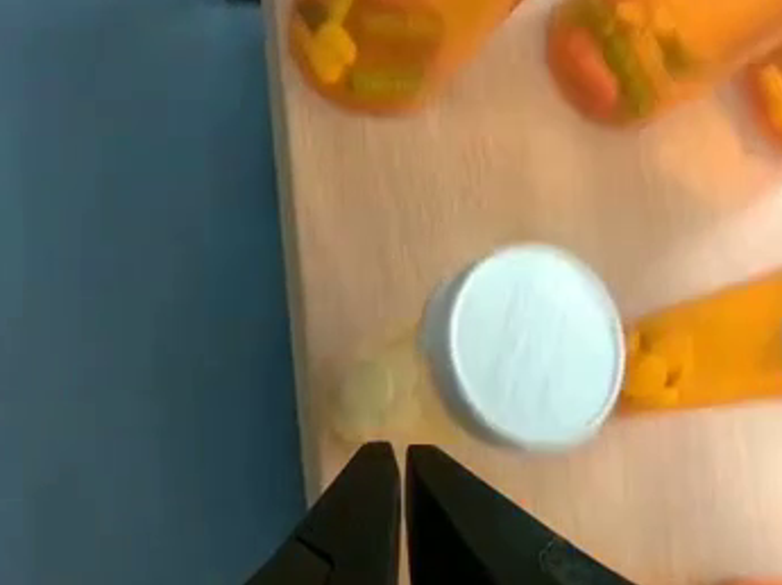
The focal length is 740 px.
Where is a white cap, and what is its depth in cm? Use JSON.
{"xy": [522, 341], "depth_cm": 10.2}
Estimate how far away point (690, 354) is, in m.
0.150
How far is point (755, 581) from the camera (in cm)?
18.0
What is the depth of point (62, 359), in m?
0.178
